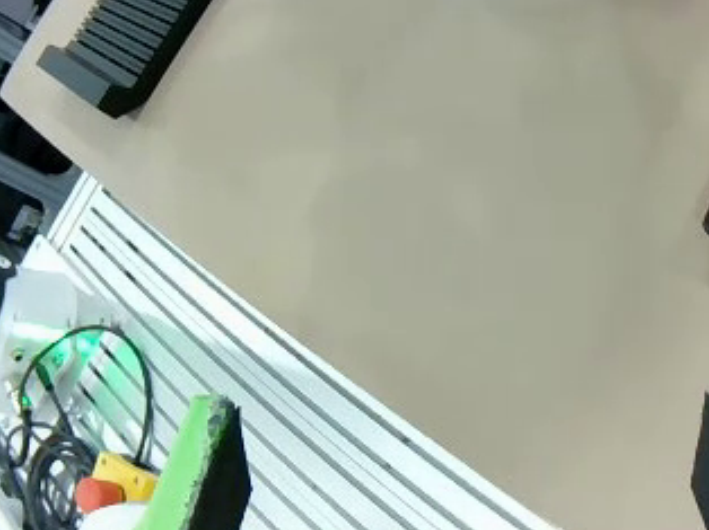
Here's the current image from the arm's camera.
How far away does the spot at <186, 463> sit from the point where this was shot, in mm? -> 123
What distance is the spot at <387, 316> from the camera at, in mm? -> 580
Distance of the spot at <667, 41> from the lens, in mm? -> 516
Range to the spot at <662, 431>, in mm? -> 449
From where the camera stands, is the spot at <150, 14> or the spot at <50, 39> closer? -> spot at <150, 14>
